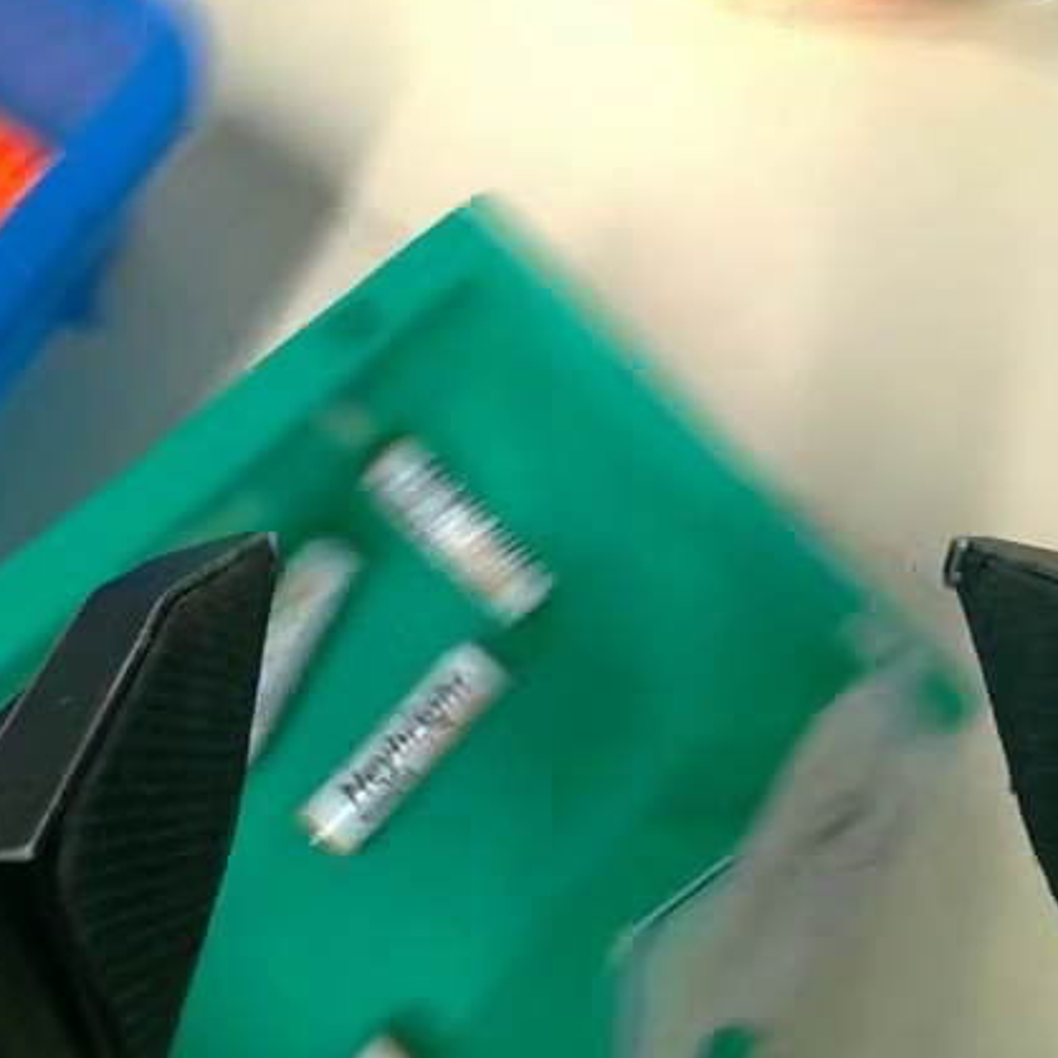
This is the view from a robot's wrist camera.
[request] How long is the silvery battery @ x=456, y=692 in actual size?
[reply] 5.1 cm
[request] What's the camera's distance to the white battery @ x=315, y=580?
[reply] 21.2 cm
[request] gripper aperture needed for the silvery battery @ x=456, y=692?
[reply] 1.3 cm
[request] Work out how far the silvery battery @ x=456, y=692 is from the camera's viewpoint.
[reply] 21.5 cm
